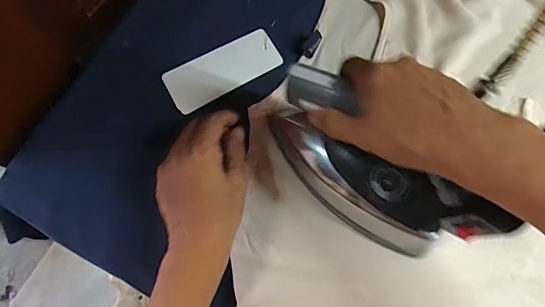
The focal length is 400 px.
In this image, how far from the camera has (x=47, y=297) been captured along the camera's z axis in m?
1.118

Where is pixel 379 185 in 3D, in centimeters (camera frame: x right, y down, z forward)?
(8.8, 2.6, 33.0)

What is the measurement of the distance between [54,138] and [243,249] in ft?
0.717

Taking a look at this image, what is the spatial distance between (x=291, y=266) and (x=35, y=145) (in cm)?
27.7

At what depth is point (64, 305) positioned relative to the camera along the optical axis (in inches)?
44.33

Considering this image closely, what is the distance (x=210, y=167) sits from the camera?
1.038 ft

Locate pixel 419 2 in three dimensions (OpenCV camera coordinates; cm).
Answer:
(16.6, -17.1, 45.7)

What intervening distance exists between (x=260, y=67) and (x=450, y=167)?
0.247m

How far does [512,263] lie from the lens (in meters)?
0.376

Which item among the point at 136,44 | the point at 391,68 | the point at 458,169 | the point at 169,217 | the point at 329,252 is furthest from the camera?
the point at 136,44

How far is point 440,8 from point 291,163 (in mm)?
252

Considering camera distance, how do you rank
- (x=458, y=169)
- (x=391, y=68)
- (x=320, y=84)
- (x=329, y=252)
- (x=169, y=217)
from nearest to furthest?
(x=458, y=169) < (x=391, y=68) < (x=320, y=84) < (x=169, y=217) < (x=329, y=252)

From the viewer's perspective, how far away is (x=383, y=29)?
0.450 m

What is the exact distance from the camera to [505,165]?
214 mm

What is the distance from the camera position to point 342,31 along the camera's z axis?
1.474 ft

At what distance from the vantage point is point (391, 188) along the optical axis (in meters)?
0.329

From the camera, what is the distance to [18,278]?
3.930 ft

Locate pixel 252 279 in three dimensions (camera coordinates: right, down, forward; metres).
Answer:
(-0.018, 0.113, 0.363)

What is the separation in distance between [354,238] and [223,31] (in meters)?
0.259

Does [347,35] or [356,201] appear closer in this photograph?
[356,201]

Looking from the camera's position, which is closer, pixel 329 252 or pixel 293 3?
pixel 329 252

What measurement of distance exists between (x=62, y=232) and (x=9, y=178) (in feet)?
0.242

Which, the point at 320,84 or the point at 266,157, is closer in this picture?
the point at 320,84
